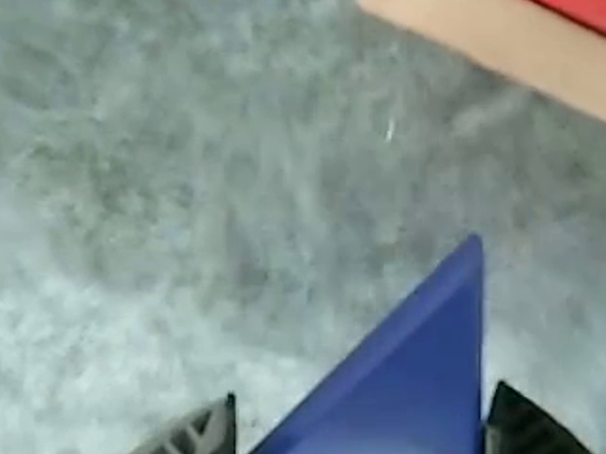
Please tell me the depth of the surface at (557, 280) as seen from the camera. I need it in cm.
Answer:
14.2 centimetres
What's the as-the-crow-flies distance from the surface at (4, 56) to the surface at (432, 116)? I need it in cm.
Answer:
6.4 centimetres
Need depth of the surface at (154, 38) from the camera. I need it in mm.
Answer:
130 millimetres
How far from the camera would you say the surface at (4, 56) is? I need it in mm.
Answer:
131 millimetres
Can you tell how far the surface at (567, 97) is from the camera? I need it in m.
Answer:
0.122 metres
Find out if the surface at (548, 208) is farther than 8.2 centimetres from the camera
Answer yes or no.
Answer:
yes
